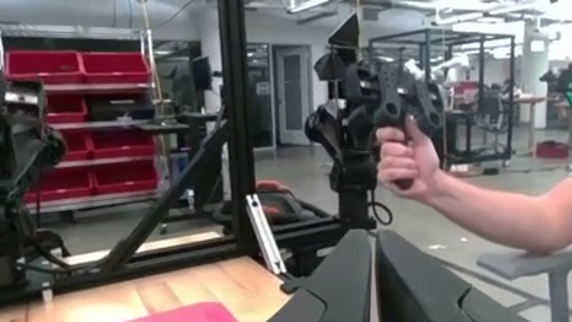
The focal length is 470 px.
The distance between the lens and the surface at <153, 285> is 729 millimeters.
In this photo, of the surface at <478, 135> and the surface at <244, 118>, the one closer to the camera is the surface at <244, 118>.
Judging by eye, the surface at <562, 237> is 689 millimeters from the camera.
